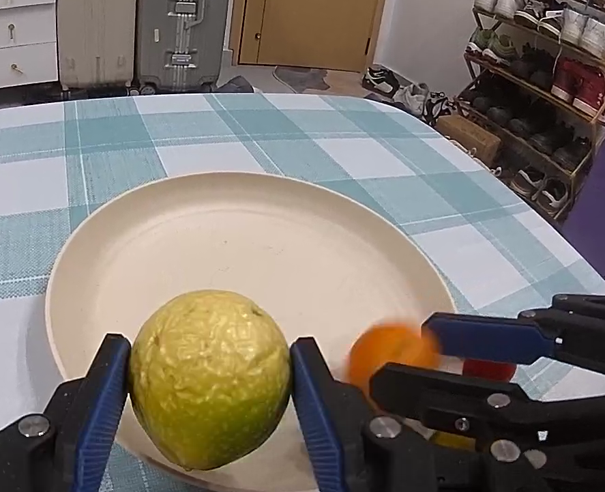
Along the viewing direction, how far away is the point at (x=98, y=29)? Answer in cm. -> 123.1 centimeters
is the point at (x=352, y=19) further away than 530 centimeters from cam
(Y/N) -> N
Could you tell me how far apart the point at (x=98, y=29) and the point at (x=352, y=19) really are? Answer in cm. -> 152.7 centimeters
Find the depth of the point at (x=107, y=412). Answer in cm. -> 8.5 centimeters
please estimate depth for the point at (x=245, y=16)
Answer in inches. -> 75.7 inches
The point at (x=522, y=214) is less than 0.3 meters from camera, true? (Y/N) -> N
